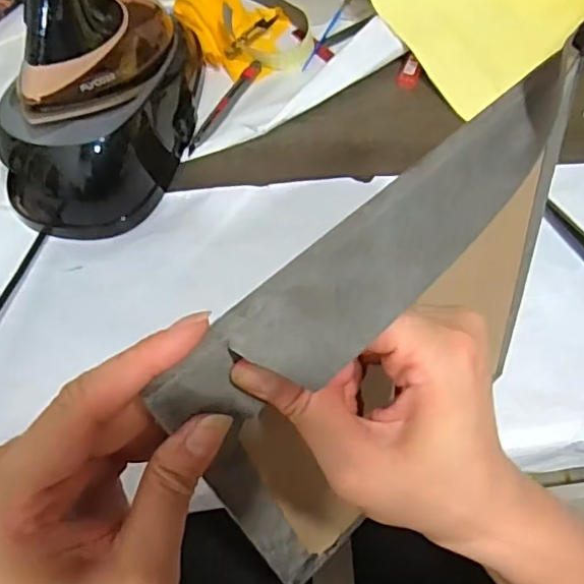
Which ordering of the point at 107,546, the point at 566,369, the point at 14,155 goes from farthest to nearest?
the point at 14,155, the point at 566,369, the point at 107,546

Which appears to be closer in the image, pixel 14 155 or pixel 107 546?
pixel 107 546

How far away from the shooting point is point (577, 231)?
0.57 metres

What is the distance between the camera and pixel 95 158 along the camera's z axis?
1.870 feet

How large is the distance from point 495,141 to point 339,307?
0.341 ft

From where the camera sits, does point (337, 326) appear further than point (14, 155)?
No

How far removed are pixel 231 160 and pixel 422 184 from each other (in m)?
0.45

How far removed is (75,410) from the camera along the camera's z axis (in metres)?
0.18

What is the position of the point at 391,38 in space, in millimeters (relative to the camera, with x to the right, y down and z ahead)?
(117, -291, 694)

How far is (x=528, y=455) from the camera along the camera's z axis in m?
0.48

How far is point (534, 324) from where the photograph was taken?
51.6 centimetres

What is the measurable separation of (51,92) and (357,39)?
0.35 meters

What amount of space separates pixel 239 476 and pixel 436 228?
0.455 feet

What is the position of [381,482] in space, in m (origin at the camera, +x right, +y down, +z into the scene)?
(0.032, 0.069, 0.208)

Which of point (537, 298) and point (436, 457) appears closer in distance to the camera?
point (436, 457)

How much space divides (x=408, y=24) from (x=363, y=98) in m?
0.10

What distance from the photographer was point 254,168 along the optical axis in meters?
0.65

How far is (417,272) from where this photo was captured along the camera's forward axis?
21.4 cm

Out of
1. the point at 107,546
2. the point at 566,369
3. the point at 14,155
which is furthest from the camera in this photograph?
the point at 14,155

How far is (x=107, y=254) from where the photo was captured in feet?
1.95

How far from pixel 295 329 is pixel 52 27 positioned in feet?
1.46

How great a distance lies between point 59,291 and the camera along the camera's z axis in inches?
22.36

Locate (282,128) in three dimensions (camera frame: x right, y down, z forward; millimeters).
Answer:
(-8, -179, 670)
